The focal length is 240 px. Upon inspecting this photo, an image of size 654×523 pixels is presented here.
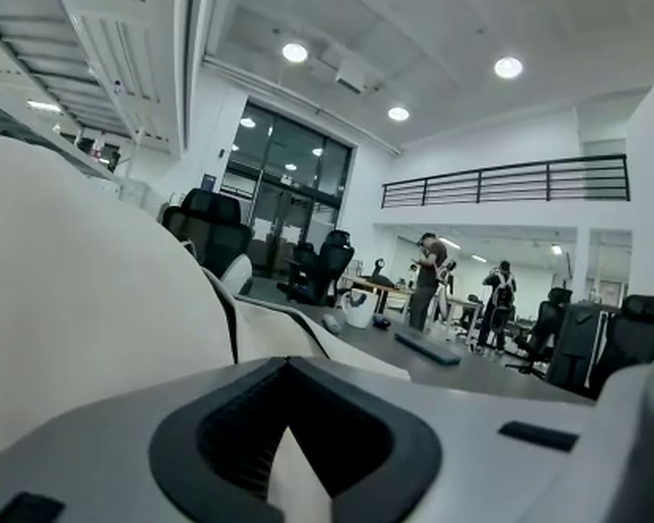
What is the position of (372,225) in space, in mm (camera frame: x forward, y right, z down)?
(7364, 1430, -1088)

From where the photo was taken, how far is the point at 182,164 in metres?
4.443

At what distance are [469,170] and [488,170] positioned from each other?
1.646 feet

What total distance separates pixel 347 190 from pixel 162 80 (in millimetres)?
5582

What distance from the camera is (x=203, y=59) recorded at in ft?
12.590

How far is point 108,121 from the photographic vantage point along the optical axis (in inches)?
46.41

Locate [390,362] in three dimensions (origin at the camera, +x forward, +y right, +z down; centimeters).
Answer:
(47.3, 13.1, 20.4)

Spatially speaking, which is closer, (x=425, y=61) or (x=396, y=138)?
(x=425, y=61)

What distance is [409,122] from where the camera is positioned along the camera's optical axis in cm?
645.0

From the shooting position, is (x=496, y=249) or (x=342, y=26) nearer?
(x=342, y=26)

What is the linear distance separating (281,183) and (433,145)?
4.485 meters

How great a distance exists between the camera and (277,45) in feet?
14.393

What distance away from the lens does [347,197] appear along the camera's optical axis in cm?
680.5

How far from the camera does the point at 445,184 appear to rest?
18.892 feet

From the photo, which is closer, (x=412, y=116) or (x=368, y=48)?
(x=368, y=48)

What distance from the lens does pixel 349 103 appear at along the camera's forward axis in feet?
19.714

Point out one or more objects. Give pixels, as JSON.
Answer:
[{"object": "backpack", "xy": [15, 281]}]

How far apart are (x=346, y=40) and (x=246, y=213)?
15.814 ft
